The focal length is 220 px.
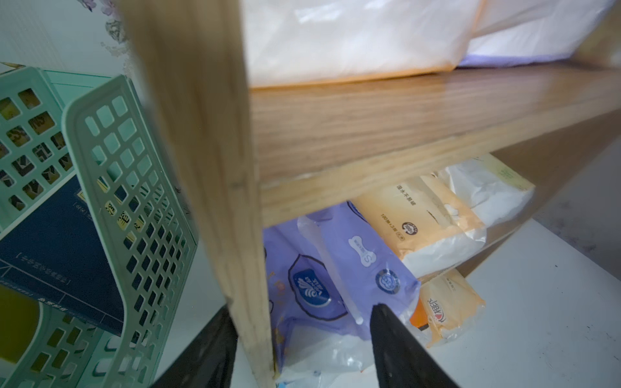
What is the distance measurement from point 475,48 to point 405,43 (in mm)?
47

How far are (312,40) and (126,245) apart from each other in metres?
0.257

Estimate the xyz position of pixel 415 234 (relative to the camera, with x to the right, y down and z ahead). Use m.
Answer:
(0.082, 0.030, 0.164)

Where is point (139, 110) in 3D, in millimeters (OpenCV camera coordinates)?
(-177, -80, 230)

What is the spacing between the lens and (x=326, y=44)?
3.08 inches

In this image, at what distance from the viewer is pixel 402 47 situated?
0.296 feet

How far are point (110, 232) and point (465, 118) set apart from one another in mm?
274

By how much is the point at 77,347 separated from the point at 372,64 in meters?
0.402

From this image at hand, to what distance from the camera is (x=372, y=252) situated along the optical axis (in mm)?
153

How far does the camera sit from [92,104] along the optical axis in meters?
0.177

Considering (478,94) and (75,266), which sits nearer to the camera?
(478,94)

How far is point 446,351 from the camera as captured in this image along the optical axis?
31.0 centimetres

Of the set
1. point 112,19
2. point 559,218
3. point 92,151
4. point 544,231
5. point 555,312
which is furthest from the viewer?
point 559,218

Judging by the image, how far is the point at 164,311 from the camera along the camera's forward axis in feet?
0.968

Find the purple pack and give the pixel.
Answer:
[336, 268]

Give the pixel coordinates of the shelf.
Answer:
(201, 134)

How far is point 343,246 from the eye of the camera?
0.156 metres

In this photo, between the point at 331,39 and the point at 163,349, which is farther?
the point at 163,349

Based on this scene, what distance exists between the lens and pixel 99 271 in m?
0.244
